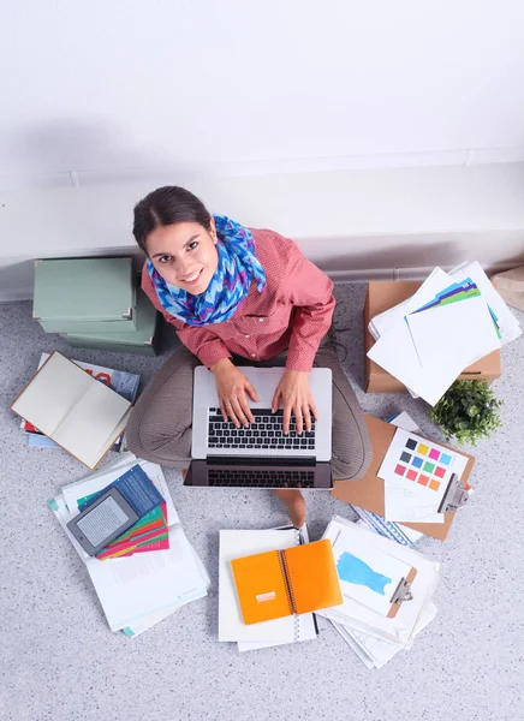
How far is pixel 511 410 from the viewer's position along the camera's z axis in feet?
5.41

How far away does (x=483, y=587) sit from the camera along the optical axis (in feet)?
5.22

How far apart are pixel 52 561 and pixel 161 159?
3.53 feet

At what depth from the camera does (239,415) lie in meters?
1.38

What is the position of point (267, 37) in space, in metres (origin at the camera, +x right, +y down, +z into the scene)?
(0.01, -0.51, 0.96)

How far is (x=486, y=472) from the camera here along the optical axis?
163 cm

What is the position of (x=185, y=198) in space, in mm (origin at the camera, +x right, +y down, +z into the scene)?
(-116, -247, 936)

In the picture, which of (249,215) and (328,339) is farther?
(328,339)

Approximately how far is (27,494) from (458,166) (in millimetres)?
1364

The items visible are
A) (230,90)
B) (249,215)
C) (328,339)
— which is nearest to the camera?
(230,90)

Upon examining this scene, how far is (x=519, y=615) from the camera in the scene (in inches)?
62.1

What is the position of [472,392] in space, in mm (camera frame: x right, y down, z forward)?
(512, 77, 1488)

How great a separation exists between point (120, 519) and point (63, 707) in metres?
0.50

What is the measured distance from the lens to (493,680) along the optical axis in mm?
1561

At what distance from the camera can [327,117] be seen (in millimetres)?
1180

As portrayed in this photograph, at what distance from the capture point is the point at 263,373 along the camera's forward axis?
1449mm

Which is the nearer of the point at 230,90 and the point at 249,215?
the point at 230,90

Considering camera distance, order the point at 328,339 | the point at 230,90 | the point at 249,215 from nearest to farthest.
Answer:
the point at 230,90, the point at 249,215, the point at 328,339

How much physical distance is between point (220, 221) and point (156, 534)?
90cm

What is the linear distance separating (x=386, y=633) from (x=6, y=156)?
4.65 feet

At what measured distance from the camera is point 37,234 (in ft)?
4.49

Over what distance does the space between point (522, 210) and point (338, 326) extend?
1.87 ft

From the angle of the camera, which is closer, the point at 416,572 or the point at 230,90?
the point at 230,90
